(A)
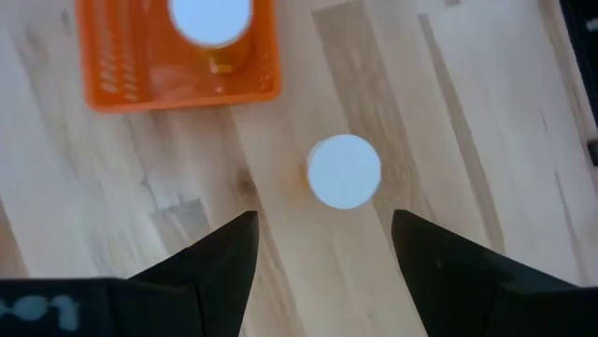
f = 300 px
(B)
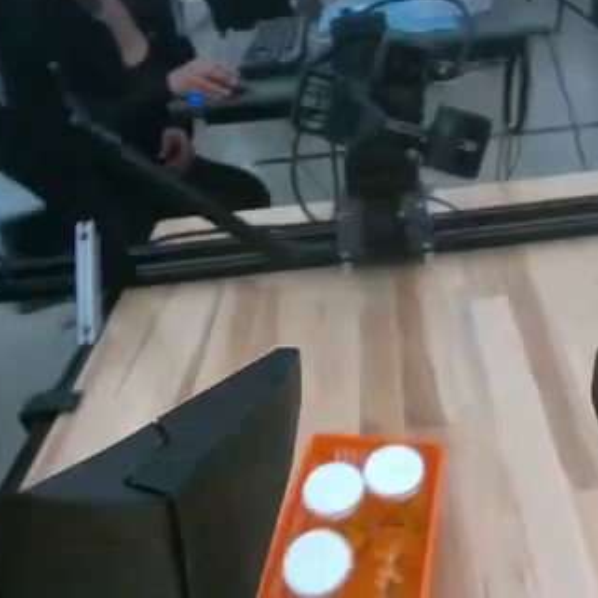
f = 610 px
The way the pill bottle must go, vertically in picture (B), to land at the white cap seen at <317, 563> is down.
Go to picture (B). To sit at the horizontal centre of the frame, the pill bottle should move left.
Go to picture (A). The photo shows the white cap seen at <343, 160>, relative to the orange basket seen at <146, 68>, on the right.
